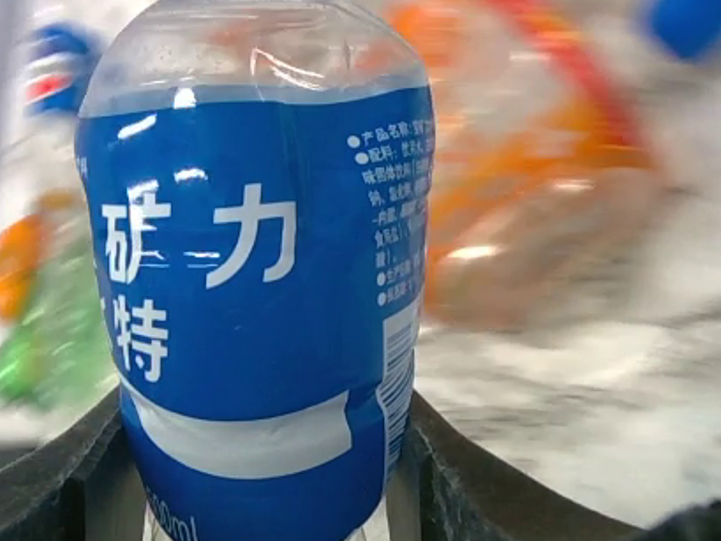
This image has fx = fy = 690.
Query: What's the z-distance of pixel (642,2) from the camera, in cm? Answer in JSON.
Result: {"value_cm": 25.4}
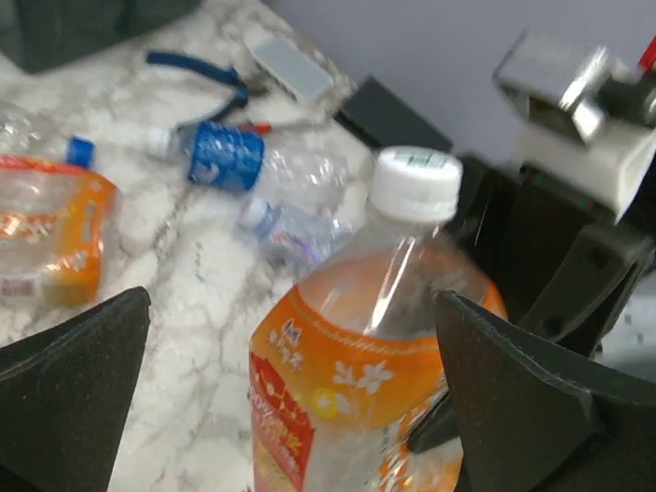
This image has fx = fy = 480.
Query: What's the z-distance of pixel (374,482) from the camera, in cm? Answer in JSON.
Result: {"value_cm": 20.4}
